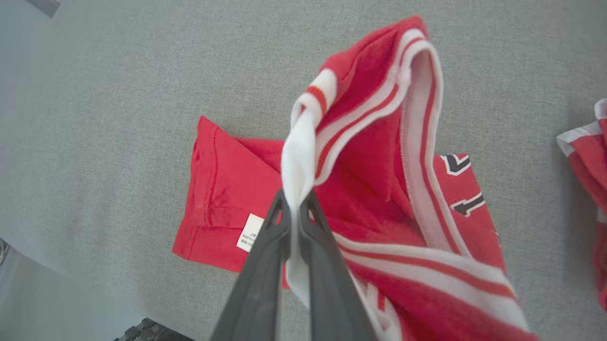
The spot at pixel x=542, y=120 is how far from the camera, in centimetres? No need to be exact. Somewhere near 20 centimetres.
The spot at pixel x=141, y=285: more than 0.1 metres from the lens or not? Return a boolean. true
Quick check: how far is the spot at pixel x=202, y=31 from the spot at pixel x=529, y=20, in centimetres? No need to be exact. My estimate is 36 centimetres.
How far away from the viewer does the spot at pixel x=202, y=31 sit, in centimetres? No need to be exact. Looks like 28 centimetres.
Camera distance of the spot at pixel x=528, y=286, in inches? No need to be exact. About 7 inches.
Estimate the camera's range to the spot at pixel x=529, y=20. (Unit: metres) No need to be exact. The spot at pixel x=529, y=20 sits about 0.22 metres away.
